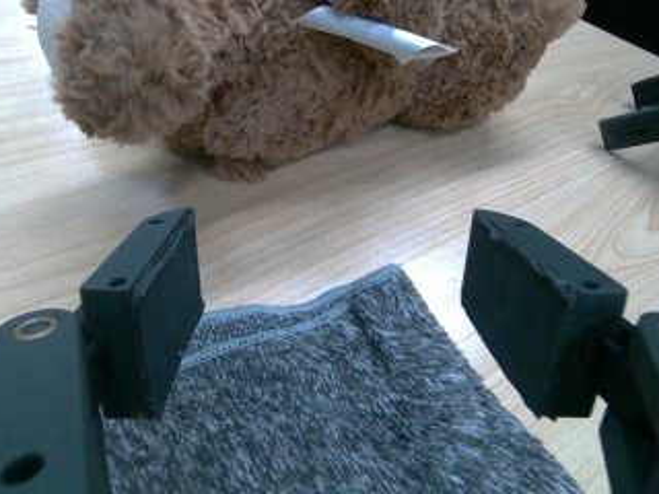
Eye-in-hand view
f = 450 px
How much distance separates the camera from point (268, 202)? (Unit: metres) Just the number. 0.251
Can you tell how far the bear at (281, 83) is from the camera? (Unit: metres) Just the number. 0.225
What's the camera depth reading for point (592, 75)? (Unit: metres) Just the number. 0.440
Do you think point (75, 278) or the cloth at (332, 402) is closer to the camera? cloth at (332, 402)
point (237, 138) vs point (594, 122), which is further away point (594, 122)
Which is nearer in depth, point (141, 184) or point (87, 307)? point (87, 307)
